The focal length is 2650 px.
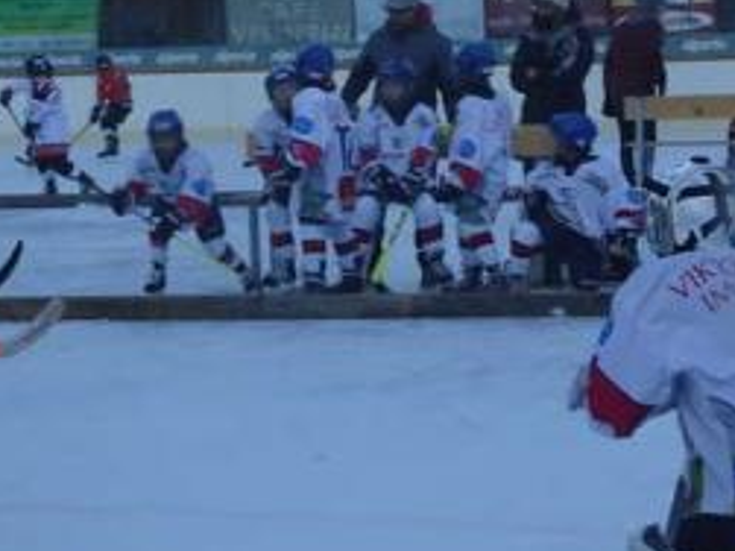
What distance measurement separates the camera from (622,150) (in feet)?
50.0

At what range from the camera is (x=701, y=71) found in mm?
24014

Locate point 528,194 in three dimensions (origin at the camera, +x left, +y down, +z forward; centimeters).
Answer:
(-65, -32, 1070)

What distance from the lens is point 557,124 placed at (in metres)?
10.6

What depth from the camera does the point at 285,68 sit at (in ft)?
36.0

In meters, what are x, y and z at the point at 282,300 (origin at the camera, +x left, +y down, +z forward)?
(0.33, 0.10, 10.26)

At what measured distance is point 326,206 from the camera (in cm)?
1074

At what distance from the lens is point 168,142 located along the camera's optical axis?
35.8ft

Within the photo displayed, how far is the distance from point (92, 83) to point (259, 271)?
13.8 meters

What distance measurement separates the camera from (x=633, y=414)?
15.3 feet

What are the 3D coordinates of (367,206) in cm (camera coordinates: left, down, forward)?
(0, -28, 1082)

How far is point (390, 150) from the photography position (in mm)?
10758

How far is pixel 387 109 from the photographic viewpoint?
35.5 ft
